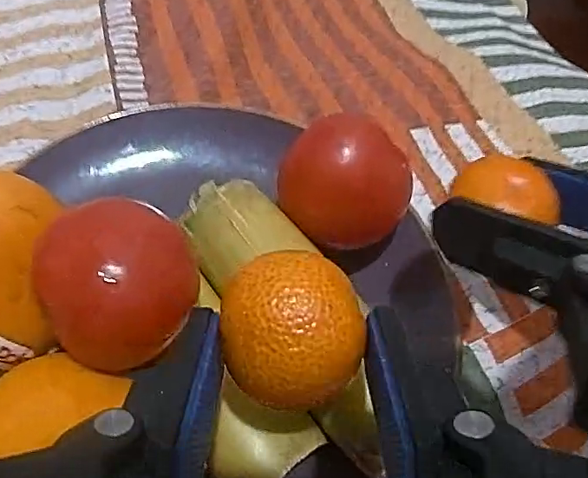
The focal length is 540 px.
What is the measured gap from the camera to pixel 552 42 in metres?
1.61

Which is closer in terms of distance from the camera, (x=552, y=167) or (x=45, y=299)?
(x=45, y=299)

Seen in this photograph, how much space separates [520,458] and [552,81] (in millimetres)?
322

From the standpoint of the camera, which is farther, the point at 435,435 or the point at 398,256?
the point at 398,256

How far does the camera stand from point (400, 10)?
344 mm

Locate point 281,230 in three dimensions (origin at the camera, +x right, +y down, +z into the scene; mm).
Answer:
(-4, -3, 181)

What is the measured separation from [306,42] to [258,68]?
42mm

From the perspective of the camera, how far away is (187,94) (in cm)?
25.5

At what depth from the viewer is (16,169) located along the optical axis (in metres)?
0.22

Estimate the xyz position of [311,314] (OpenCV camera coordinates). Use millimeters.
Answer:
(4, 16, 111)

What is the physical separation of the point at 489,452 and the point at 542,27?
1.96 meters

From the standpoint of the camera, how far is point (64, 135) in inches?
9.13

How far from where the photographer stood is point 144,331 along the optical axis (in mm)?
131

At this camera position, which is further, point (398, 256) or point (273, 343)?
point (398, 256)

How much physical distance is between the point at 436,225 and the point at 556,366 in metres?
0.11

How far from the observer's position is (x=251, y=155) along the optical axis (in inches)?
8.83

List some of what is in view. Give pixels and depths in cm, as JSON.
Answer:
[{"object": "dark plate", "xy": [158, 158], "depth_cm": 21.8}, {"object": "mandarin", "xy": [292, 327], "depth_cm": 11.0}]

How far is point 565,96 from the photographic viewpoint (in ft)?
1.04
